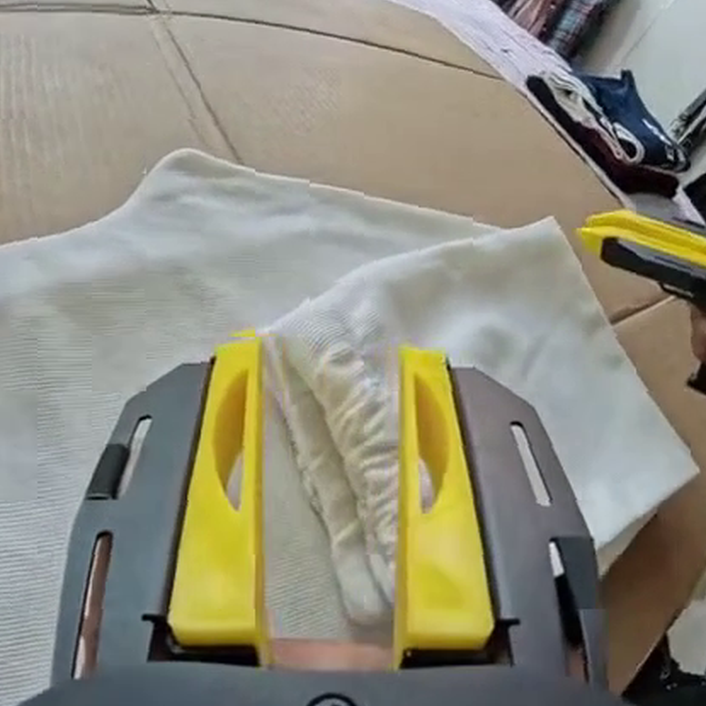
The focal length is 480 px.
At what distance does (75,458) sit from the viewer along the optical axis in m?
0.225

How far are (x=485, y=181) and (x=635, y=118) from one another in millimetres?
793

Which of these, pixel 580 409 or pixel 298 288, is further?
pixel 580 409

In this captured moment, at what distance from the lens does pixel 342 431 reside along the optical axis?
257 millimetres

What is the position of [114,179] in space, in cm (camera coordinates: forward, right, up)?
(34.7, -19.3, 14.2)

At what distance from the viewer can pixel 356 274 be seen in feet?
1.255

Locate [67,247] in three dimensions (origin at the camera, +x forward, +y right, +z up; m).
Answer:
(0.272, -0.184, 0.069)

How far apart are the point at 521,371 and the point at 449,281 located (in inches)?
4.28

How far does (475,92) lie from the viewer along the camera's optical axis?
0.854m

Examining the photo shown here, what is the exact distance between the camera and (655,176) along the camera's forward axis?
108.8 cm

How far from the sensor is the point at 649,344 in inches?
25.25

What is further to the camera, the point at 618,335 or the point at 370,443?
the point at 618,335

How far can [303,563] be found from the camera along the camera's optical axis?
10.23 inches

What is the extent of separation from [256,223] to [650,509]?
0.430 m

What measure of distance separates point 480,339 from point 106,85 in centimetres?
44.9

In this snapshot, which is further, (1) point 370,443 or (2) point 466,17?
(2) point 466,17

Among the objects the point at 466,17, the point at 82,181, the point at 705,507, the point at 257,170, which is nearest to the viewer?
the point at 82,181

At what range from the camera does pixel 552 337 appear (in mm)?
476

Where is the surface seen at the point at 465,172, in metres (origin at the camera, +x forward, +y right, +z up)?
(0.620, 0.155, 0.244)

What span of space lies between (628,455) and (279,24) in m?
0.763

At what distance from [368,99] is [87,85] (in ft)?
1.235

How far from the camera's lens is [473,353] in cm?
41.6

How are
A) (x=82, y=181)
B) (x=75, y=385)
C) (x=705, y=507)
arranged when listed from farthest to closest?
(x=705, y=507)
(x=82, y=181)
(x=75, y=385)
